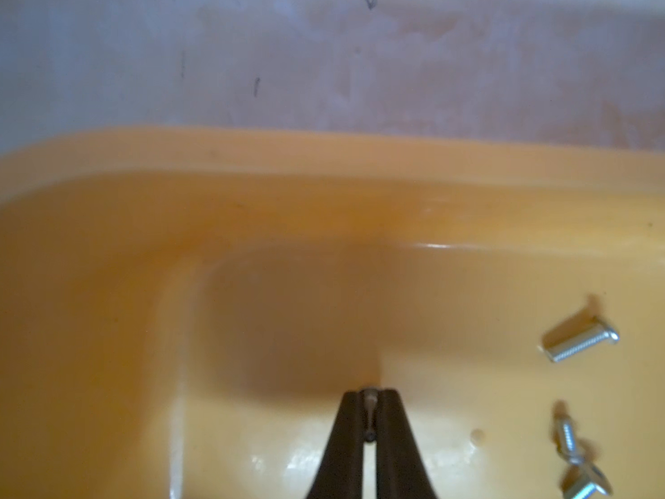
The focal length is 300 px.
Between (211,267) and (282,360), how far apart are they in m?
0.04

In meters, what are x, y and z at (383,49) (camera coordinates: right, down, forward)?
(0.018, -0.065, 0.101)

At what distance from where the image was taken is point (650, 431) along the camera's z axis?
102 millimetres

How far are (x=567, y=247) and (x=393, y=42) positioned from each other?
9.0cm

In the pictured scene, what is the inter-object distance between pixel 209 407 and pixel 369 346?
0.187 ft

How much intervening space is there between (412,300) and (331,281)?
0.093 feet

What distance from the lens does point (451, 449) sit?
107mm

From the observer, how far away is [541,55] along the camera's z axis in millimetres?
98

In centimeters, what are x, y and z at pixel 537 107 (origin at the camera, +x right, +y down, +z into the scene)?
(7.4, -4.8, 9.9)

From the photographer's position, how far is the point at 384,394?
0.09 m

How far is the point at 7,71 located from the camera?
4.28 inches

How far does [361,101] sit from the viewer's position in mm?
103

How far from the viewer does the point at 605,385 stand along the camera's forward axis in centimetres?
10.1

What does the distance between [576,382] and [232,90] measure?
0.15m

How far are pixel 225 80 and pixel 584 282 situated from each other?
141 mm

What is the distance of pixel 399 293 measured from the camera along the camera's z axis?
10.2cm

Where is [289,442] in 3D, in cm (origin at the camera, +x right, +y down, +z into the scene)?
(-1.4, 6.2, 10.9)

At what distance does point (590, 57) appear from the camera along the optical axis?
0.10 meters
